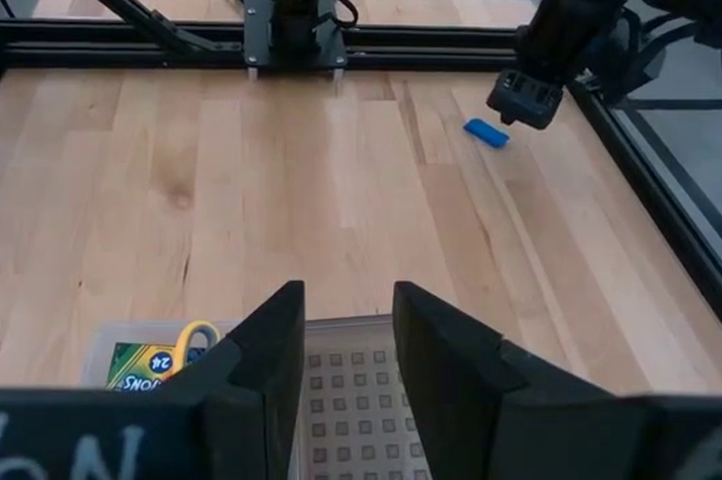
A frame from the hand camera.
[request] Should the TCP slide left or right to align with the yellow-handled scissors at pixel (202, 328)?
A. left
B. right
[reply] A
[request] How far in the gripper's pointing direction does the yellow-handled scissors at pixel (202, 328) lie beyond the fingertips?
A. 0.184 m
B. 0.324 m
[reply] A
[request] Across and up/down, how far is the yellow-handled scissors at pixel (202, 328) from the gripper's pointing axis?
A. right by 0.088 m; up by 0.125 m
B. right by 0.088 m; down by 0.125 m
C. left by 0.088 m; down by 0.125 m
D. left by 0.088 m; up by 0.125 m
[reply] C
